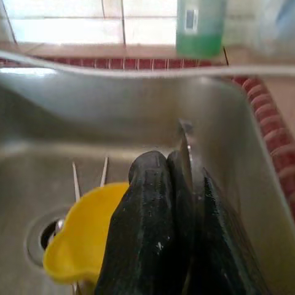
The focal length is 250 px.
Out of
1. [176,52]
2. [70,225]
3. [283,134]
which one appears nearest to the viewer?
[283,134]

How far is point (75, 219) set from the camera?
10.21 inches

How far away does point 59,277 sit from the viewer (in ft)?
0.696

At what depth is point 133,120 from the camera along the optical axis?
0.347 meters

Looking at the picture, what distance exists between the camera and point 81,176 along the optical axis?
365 mm

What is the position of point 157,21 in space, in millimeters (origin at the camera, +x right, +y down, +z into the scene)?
(14, -187, 360)

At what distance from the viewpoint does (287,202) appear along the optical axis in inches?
6.50

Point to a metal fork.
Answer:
[185,151]

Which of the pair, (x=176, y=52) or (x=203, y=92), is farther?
(x=176, y=52)

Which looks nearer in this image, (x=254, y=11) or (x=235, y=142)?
(x=235, y=142)

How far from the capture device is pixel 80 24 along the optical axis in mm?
376

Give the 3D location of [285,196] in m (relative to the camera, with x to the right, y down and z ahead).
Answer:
(0.094, 0.033, 0.169)

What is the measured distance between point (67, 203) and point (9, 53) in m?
0.224

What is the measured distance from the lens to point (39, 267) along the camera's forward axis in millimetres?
271

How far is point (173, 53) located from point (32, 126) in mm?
242

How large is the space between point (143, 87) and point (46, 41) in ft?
0.673

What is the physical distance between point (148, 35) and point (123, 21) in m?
0.043

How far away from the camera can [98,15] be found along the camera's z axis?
36.5 cm
